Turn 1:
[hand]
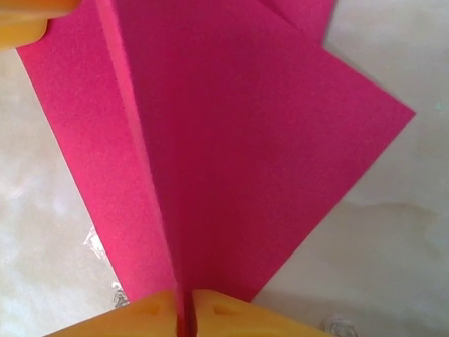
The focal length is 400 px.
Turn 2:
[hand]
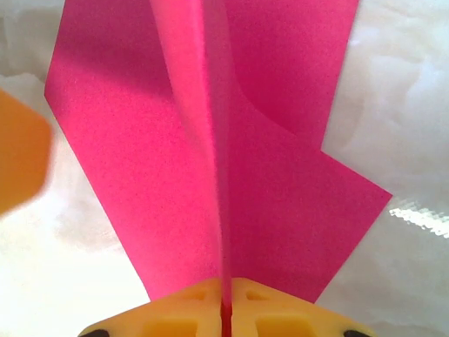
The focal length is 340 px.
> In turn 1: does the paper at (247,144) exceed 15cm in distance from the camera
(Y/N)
N
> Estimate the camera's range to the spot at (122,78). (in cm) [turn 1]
9.2cm
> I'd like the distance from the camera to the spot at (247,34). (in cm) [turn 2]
9.7cm
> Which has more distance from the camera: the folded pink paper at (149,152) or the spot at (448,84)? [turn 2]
the folded pink paper at (149,152)
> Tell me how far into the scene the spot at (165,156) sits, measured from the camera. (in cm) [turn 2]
10.6cm
